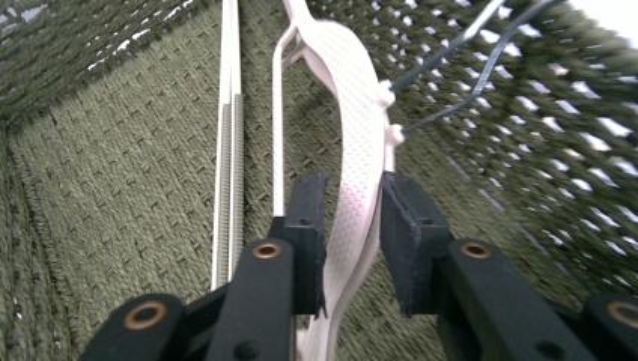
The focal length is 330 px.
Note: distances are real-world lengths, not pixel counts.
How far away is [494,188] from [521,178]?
0.026 metres

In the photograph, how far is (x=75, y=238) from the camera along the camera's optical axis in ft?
0.730

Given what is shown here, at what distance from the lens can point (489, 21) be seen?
0.380 ft

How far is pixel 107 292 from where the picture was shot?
0.676ft

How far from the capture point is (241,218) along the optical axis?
208 mm

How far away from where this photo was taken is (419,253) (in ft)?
0.242

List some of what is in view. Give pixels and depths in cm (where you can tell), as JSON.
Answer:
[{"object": "basket wall", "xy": [572, 151], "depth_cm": 12.4}, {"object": "white textured hanger", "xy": [339, 68]}]

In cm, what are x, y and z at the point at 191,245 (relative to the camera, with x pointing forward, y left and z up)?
(20.8, 8.1, -4.3)

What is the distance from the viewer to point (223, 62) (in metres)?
0.251

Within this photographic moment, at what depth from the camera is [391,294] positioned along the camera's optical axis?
18.5 cm

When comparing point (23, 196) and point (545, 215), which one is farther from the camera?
point (23, 196)

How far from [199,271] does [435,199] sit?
0.497 ft

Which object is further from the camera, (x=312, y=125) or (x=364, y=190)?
(x=312, y=125)

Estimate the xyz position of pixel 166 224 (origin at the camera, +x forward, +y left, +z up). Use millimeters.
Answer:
(216, 101, -30)

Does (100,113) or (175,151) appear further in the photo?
(100,113)

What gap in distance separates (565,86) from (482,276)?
8.6 cm

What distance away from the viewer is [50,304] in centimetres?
20.2

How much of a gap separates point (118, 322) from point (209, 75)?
22.9 centimetres
